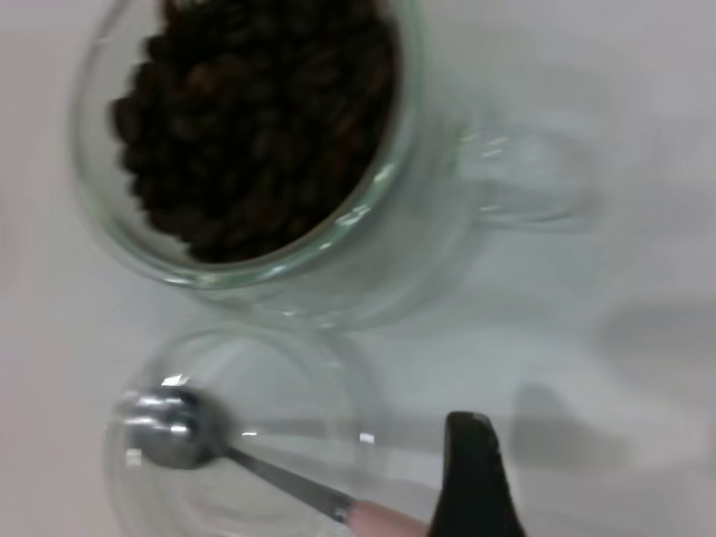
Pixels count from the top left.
* **point (x=604, y=118) z distance from camera:** 208 mm
* **point (x=581, y=452) z distance from camera:** 199 mm
* **point (x=397, y=274) z distance from camera:** 222 mm
* **point (x=114, y=383) z distance from camera:** 248 mm
